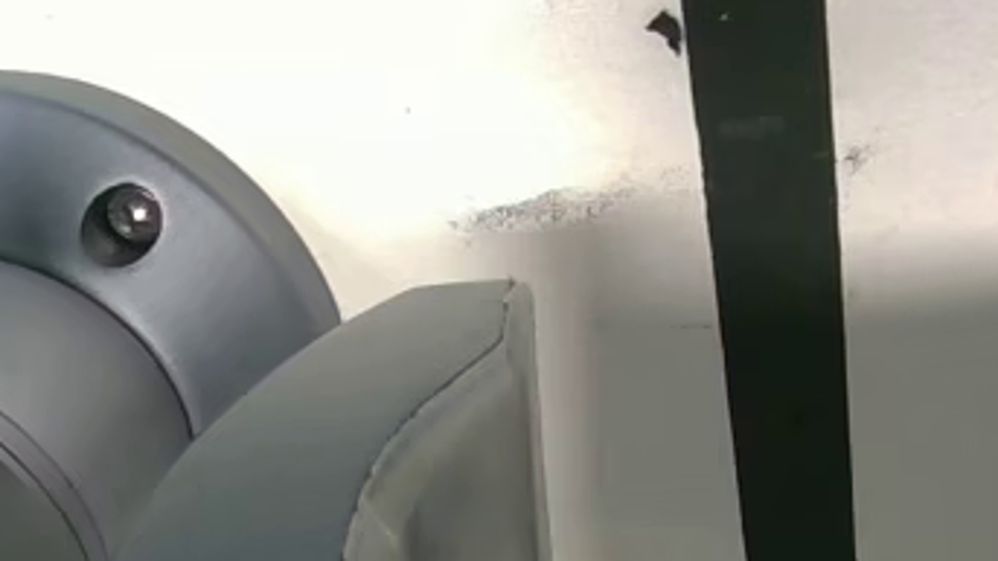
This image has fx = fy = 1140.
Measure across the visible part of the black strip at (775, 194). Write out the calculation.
Actual span ≈ 1.9 cm
Edge pixels: (707, 199), (832, 191)
Span in the image = √((832 − 707)² + (199 − 191)²) = 125 px
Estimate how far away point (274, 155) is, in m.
0.18
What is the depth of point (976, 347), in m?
0.18
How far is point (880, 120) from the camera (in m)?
0.17
